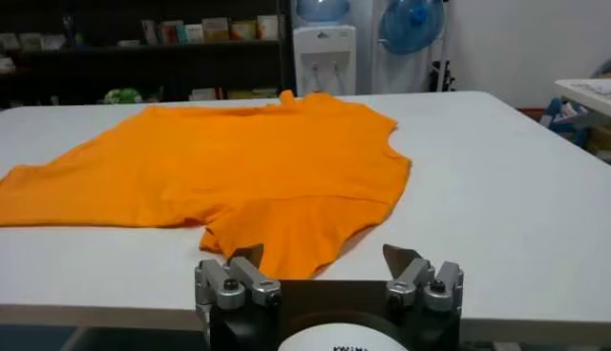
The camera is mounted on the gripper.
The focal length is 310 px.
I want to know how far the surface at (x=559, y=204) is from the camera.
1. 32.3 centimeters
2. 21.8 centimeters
1.
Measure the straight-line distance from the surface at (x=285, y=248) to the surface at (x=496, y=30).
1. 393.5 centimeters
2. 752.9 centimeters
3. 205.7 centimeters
3.
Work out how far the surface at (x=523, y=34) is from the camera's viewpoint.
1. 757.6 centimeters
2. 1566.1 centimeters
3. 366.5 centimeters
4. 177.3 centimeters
4.
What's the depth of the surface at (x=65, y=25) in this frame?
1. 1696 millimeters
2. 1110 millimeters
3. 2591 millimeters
1.
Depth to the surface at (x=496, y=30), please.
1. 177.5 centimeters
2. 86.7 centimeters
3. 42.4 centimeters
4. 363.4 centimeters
1.
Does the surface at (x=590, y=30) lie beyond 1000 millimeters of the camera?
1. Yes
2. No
1.
